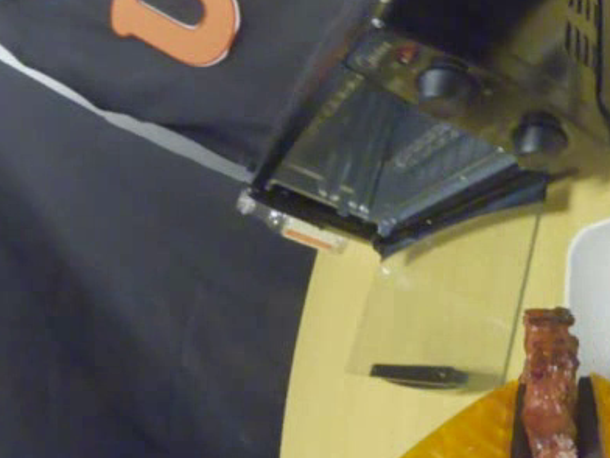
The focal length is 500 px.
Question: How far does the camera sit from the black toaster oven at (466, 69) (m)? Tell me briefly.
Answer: That's 0.25 m.

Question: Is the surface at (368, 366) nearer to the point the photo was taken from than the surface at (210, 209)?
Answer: yes

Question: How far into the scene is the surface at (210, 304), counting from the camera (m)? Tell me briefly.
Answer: Looks like 1.14 m.

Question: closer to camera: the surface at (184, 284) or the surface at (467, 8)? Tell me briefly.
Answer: The surface at (467, 8) is in front.

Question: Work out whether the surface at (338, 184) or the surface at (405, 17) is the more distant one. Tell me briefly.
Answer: The surface at (338, 184) is further away.

